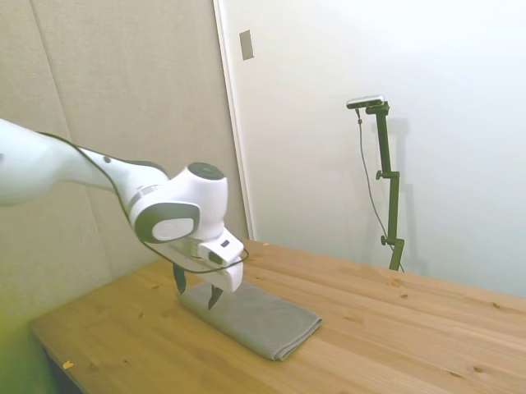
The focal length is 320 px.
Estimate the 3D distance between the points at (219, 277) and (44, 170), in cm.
37.4
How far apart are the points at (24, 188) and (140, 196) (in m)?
0.17
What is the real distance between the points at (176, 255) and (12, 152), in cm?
38.6
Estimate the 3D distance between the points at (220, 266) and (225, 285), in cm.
5.4
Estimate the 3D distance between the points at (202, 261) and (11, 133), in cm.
39.7
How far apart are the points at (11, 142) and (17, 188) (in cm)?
5.4
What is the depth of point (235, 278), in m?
0.65
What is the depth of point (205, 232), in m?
0.61
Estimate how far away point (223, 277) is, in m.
0.66
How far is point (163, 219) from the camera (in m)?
0.53
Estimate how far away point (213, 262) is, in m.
0.64
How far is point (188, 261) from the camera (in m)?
0.69
